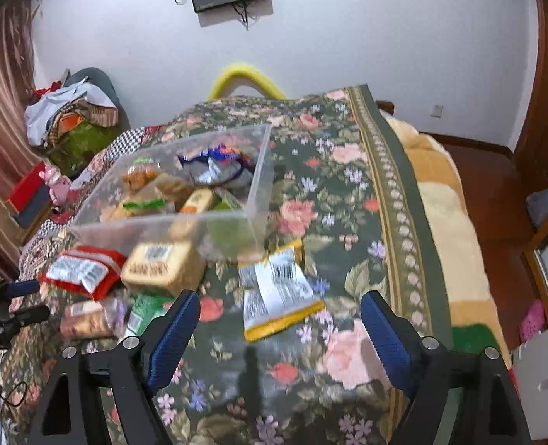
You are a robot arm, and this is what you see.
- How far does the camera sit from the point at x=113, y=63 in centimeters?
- 108.4 cm
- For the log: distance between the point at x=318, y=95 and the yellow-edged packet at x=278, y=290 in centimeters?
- 54.7 cm
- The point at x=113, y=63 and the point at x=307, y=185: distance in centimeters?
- 174.2 cm
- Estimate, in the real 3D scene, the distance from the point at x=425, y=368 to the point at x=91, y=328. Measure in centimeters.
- 27.3 cm
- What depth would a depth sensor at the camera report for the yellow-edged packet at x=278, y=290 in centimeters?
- 17.8 cm
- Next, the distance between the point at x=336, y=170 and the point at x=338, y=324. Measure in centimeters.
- 21.1 cm
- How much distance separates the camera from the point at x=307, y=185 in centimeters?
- 30.7 cm
